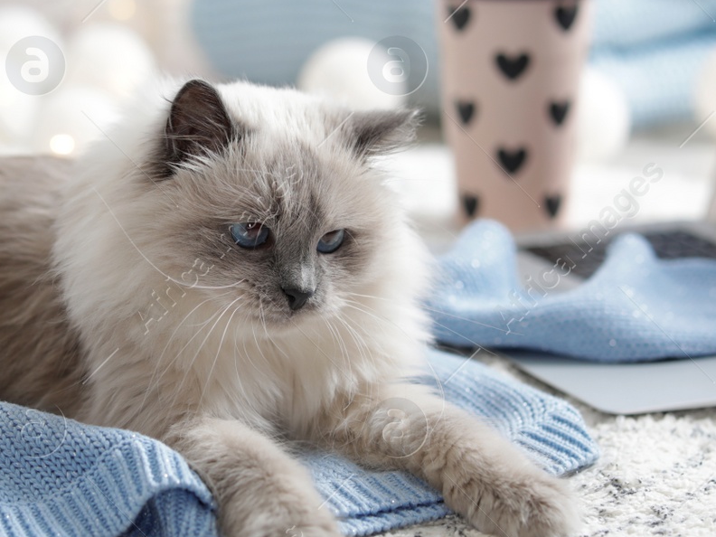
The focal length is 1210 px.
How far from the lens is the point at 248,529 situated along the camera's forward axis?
1.09 meters

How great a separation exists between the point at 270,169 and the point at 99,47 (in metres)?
1.20

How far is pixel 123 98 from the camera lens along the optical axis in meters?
2.20

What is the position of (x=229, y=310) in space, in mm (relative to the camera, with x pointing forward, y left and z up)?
(1206, 129, -42)

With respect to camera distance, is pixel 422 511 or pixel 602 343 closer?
pixel 422 511

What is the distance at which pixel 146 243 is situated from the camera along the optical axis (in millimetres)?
1225

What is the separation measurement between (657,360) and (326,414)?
476 mm

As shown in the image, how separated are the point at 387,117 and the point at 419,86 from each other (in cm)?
129

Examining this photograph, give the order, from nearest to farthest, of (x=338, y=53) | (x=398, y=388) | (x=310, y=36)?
(x=398, y=388) → (x=338, y=53) → (x=310, y=36)

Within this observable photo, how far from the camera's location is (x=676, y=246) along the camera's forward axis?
1910mm

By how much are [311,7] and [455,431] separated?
1.59m

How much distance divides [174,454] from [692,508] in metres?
0.53

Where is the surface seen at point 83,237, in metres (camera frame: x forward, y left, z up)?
(1.27, 0.29, 0.03)

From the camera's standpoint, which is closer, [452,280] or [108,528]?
[108,528]

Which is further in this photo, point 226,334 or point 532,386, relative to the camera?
point 532,386

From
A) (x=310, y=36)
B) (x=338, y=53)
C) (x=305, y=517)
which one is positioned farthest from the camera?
(x=310, y=36)

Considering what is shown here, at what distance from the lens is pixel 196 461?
1.18 metres

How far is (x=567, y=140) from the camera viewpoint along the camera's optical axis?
2.10 meters

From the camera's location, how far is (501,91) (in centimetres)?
205

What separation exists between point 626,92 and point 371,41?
55 cm

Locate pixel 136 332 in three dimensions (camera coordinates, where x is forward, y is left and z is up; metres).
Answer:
(1.25, 0.23, -0.07)

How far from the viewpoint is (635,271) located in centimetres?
171

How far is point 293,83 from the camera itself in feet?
8.89
